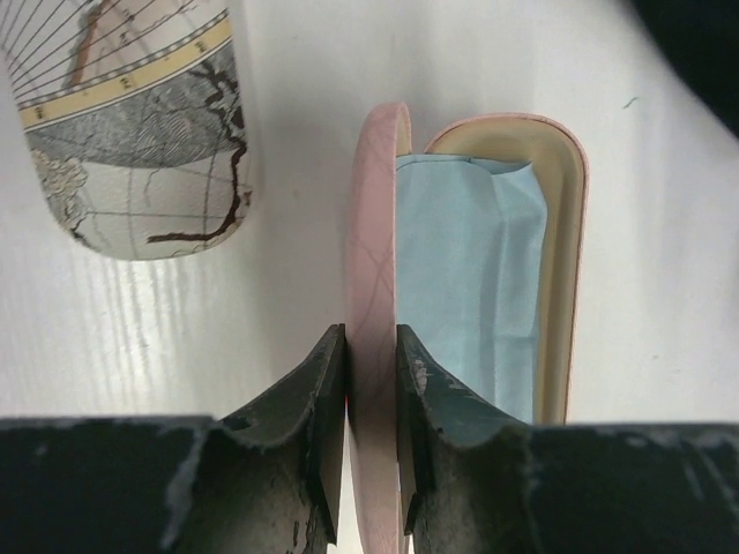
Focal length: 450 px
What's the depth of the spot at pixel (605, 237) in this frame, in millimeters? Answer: roughly 223 millimeters
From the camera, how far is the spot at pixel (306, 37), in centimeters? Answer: roughly 16.7 centimeters
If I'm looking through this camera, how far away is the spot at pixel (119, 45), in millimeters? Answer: roughly 119 millimeters
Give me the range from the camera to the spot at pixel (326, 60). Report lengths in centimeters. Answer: roughly 17.1 centimeters
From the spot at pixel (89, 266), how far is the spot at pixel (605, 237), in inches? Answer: roughly 8.9 inches
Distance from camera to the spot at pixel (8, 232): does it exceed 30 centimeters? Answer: no
